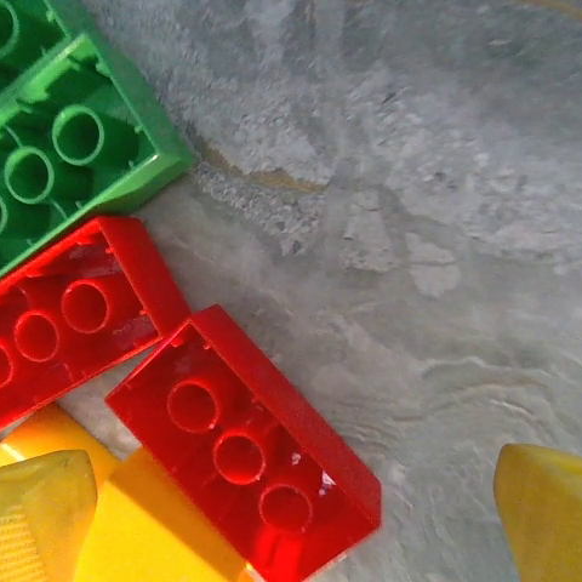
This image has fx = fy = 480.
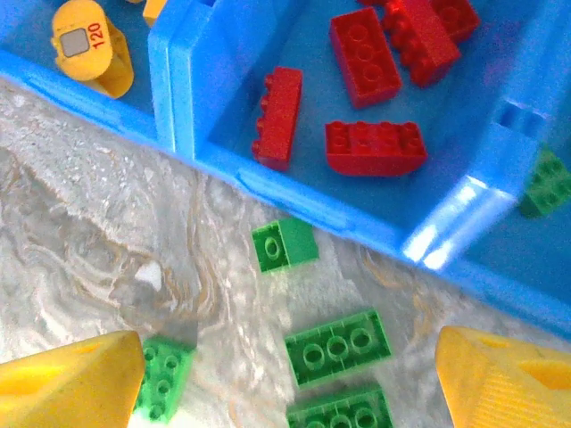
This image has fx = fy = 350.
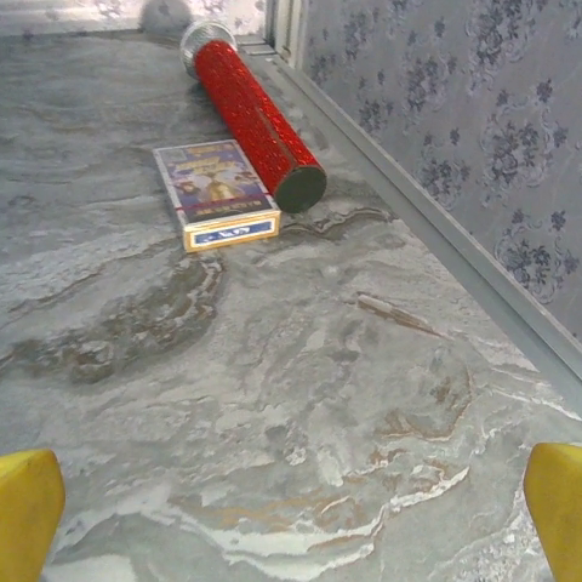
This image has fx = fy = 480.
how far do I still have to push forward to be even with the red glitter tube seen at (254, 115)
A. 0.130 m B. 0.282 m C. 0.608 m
B
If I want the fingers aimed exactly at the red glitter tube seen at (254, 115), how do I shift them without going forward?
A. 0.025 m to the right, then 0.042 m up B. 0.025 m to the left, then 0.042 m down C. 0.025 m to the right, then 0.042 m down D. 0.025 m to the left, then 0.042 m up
D
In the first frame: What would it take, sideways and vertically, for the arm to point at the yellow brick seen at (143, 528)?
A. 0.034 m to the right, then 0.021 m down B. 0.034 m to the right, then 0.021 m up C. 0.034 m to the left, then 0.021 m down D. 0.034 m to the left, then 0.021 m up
C
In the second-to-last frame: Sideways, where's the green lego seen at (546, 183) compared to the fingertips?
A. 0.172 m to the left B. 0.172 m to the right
B
